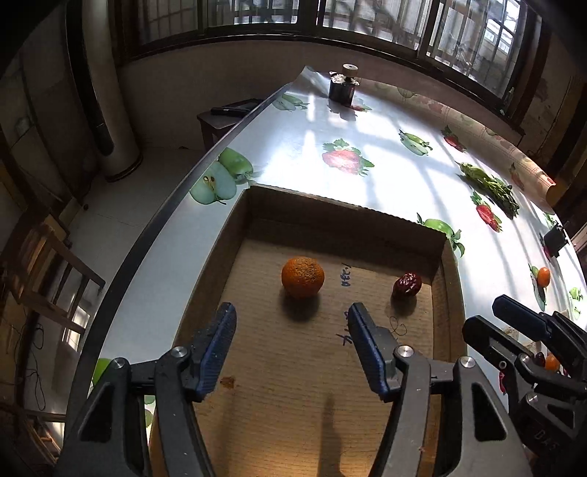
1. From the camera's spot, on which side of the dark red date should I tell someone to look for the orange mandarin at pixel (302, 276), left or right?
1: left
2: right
1
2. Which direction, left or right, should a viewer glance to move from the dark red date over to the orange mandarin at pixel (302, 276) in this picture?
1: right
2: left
2
